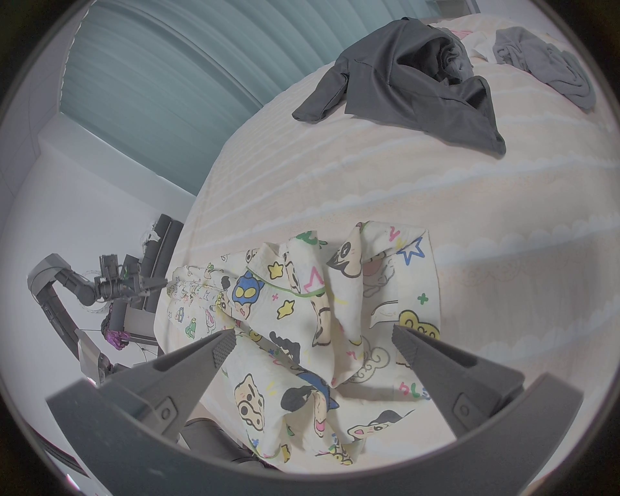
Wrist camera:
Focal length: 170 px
Q1. Between pixel (293, 224) and pixel (383, 346), which is at greater depth? Return JSON.
A1. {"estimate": "pixel (293, 224)"}

Q2. Give me the direct distance from pixel (383, 346) to pixel (256, 197). [m] Round it. Return JSON.
A2. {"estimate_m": 0.34}

Q3. How much is the distance from pixel (264, 342) to pixel (293, 224)? [m] Round it. Return JSON.
A3. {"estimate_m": 0.16}

Q4. Estimate how far from the lens pixel (264, 342) is. [m] Round it. Return JSON.
A4. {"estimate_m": 0.18}

Q5. How much distance separates the camera from pixel (173, 295)? [m] Round it. Return JSON.
A5. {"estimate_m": 0.39}

